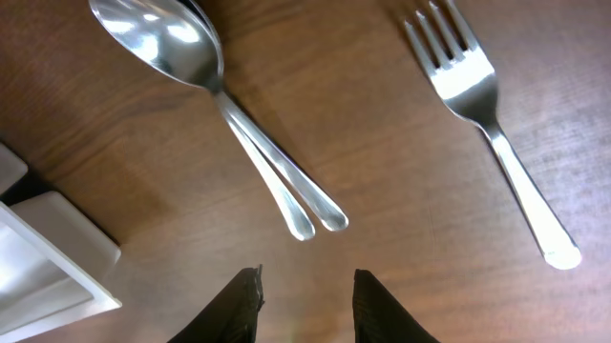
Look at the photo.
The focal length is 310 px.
Query: Say whether the arm needs to shift left or right to align with the shiny metal fork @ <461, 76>.
Result: Measured against the claw, the shiny metal fork lies right.
Query: Say whether the arm needs to shift left or right to align with the large metal spoon.
Result: Measured against the claw, the large metal spoon lies left.
Query: Say whether the arm needs to shift left or right to align with the glossy steel handle @ <558, 248>.
Result: Measured against the claw, the glossy steel handle @ <558, 248> lies right.
Query: What's the approach-axis offset to the large metal spoon from the fingertips? (Unit: cm)
Result: Depth-wise, along the approach, the large metal spoon lies in front of the fingers by 9.3 cm.
Query: Depth to the glossy steel handle @ <558, 248>, please. (Unit: cm)
Result: The glossy steel handle @ <558, 248> is at a depth of 19.4 cm.
